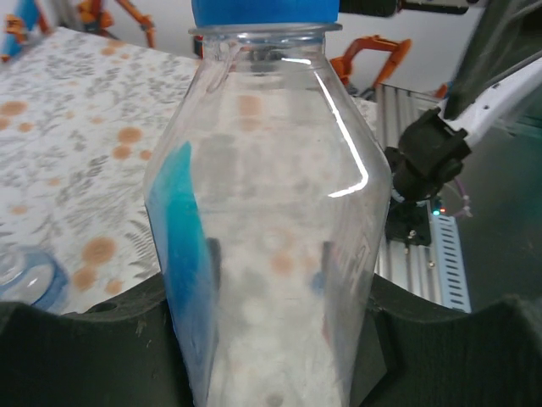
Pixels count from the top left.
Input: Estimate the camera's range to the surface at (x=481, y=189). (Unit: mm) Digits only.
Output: 593
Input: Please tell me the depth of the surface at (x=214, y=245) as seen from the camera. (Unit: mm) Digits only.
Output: 64
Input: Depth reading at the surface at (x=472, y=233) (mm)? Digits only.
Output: 531
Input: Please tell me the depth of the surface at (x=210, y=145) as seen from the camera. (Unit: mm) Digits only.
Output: 65
